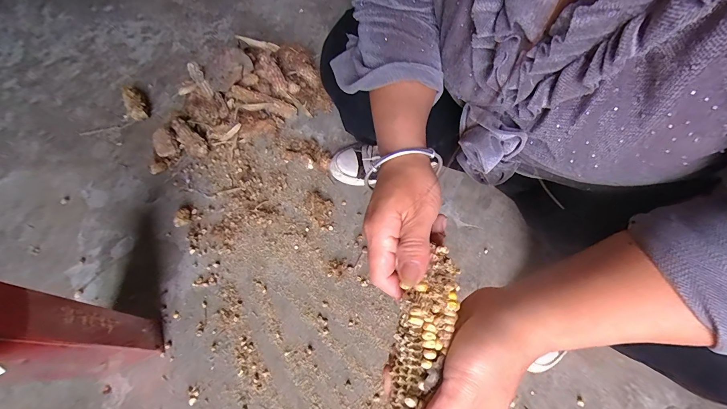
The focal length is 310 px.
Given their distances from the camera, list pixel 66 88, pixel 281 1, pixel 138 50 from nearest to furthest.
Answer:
1. pixel 66 88
2. pixel 138 50
3. pixel 281 1

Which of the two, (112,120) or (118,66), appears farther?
(118,66)

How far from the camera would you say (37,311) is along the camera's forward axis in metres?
0.29

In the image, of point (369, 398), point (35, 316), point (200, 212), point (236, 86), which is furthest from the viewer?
point (236, 86)

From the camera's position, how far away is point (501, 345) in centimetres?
18.0

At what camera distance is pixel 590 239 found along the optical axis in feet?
1.75

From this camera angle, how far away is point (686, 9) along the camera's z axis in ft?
0.41

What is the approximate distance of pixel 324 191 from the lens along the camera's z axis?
62.1 cm

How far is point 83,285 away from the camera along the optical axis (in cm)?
51.3

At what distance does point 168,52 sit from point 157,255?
621mm

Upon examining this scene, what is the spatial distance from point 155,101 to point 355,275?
2.091 ft

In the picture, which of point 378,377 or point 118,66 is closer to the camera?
point 378,377

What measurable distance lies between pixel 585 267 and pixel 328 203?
1.488ft

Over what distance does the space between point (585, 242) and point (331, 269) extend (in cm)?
44.2

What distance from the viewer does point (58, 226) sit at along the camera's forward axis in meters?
0.55

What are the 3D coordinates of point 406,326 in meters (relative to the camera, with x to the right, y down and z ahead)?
(0.028, 0.080, 0.204)

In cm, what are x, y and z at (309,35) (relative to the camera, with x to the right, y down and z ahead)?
(-15.5, -48.7, 89.2)

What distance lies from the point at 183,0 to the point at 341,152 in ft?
2.85

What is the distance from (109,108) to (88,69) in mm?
189

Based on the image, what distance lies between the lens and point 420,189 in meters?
0.21

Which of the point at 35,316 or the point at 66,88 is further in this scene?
the point at 66,88

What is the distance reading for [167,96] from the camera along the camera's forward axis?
2.484ft

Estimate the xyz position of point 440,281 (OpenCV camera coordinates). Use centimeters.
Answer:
(5.0, 5.0, 20.2)
